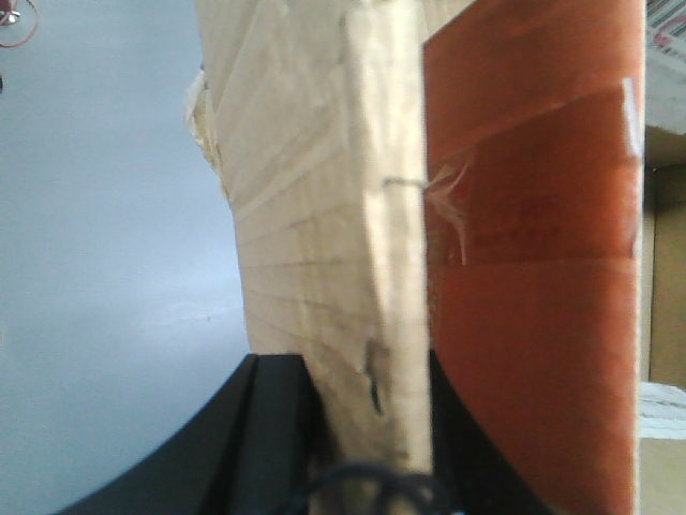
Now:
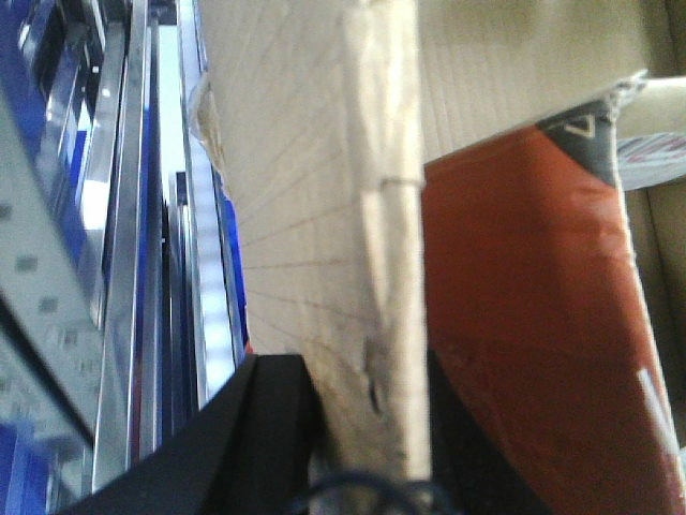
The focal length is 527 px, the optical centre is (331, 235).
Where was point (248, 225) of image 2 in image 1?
[249, 227]
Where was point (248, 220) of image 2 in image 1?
[249, 221]
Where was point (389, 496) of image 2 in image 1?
on the gripper
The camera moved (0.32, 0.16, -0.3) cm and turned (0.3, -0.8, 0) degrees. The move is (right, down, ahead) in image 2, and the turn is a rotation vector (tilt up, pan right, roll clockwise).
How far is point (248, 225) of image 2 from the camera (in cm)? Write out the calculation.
Match in image 1: (249, 227)
Lens distortion: small
With the camera's turn undone = (249, 227) rotated by (-0.3, 0.8, 0) degrees = (257, 230)
Disparity in x = 257 - 248 = 9 px, too small to triangulate
Depth by eye ≈ 18.1 cm
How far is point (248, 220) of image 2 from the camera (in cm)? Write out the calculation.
Match in image 1: (249, 221)
Lens distortion: small
With the camera's turn undone = (249, 221) rotated by (-0.3, 0.8, 0) degrees = (257, 224)
Disparity in x = 257 - 248 = 9 px, too small to triangulate
Depth by eye ≈ 17.9 cm
